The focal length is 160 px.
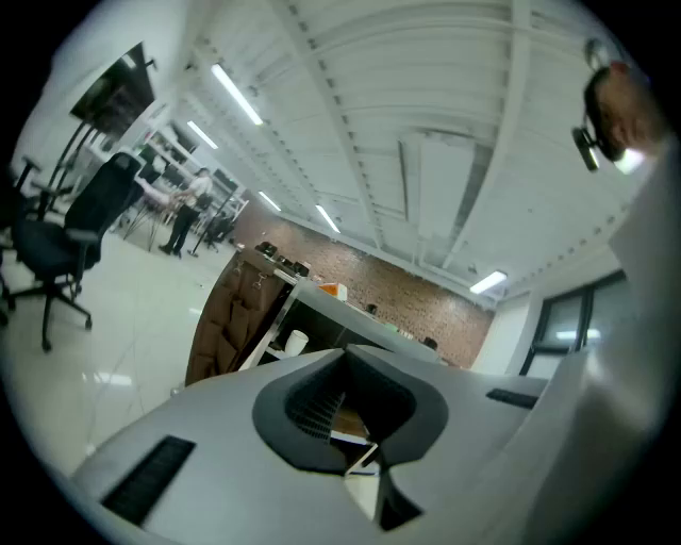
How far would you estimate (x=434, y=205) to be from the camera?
1.781 m

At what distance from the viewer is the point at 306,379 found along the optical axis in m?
0.070

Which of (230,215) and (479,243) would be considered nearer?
(479,243)

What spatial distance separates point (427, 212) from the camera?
1967 mm

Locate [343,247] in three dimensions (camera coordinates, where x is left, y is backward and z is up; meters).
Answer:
(-0.003, -4.884, 0.737)

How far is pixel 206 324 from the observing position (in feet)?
1.860

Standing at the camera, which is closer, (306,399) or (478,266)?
(306,399)

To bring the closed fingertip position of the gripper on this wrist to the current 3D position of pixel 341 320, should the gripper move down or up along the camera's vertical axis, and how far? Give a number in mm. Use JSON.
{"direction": "down", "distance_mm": 135}

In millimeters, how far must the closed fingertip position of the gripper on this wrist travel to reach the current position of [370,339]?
555

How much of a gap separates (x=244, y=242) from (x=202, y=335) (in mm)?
4740

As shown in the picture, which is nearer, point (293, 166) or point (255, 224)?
point (293, 166)

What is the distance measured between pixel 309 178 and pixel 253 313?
372.5 cm

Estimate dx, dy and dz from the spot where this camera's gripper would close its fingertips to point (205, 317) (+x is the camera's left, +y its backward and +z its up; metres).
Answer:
(0.615, -0.461, -0.152)

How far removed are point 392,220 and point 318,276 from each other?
2.592 metres

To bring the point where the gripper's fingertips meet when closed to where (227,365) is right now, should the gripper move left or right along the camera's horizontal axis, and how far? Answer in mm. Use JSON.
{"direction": "left", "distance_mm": 499}

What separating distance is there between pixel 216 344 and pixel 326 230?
4.840 meters

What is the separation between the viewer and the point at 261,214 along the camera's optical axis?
16.119 feet

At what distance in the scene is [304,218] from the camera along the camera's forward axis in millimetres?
5243

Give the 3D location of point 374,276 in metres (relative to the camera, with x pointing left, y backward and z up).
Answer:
(-0.850, -4.361, -0.132)

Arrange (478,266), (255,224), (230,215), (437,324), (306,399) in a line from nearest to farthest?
(306,399), (478,266), (437,324), (230,215), (255,224)

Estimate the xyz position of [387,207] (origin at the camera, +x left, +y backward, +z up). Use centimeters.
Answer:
(-86.1, -291.3, 124.2)

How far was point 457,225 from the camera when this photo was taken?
2206 mm

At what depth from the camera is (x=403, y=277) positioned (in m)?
4.127

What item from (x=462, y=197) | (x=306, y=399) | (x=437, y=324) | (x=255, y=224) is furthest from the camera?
(x=255, y=224)

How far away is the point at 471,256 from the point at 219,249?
240.05 inches

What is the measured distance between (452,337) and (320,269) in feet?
13.132

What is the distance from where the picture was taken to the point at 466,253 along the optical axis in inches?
106.60
